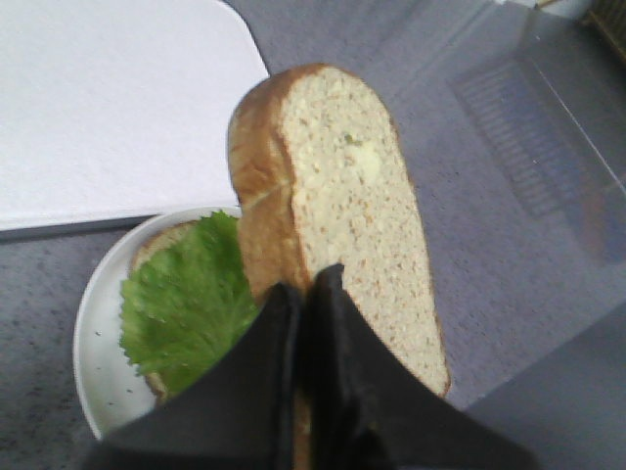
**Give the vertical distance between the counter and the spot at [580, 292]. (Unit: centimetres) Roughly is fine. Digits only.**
0

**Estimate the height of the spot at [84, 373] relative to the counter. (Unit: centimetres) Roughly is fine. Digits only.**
2

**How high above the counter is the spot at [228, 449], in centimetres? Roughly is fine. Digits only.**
23

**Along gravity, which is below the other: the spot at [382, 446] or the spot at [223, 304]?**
spot at [223, 304]

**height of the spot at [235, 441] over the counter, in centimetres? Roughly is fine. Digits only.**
23

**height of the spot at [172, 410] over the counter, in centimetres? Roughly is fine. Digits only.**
22

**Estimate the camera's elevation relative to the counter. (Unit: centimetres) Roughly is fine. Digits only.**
28

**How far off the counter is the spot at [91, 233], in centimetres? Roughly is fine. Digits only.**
0

